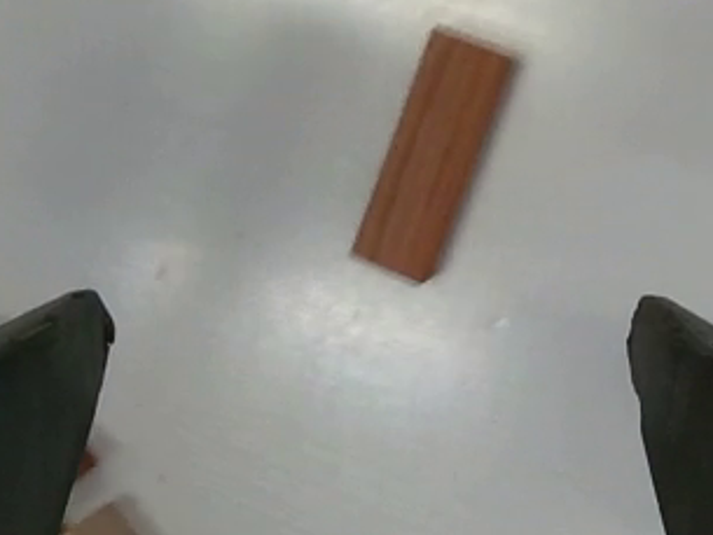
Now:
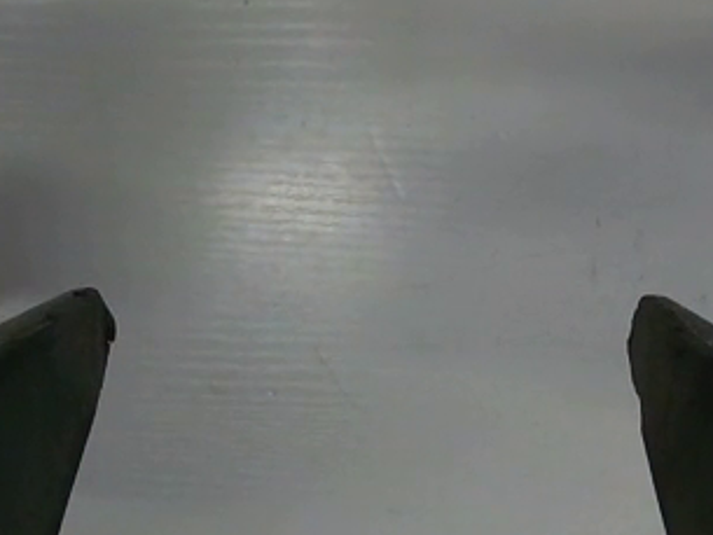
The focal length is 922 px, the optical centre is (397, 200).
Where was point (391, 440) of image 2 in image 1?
out of view
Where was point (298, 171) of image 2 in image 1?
out of view
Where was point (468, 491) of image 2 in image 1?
out of view
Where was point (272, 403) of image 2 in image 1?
out of view
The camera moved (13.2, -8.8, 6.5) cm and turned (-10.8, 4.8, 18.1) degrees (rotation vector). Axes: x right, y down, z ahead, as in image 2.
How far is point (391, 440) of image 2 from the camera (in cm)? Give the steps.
In image 1: out of view, so can't triangulate
Depth ~ 26.2 cm
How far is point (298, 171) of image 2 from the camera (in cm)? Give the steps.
In image 1: out of view, so can't triangulate
Depth ~ 23.8 cm
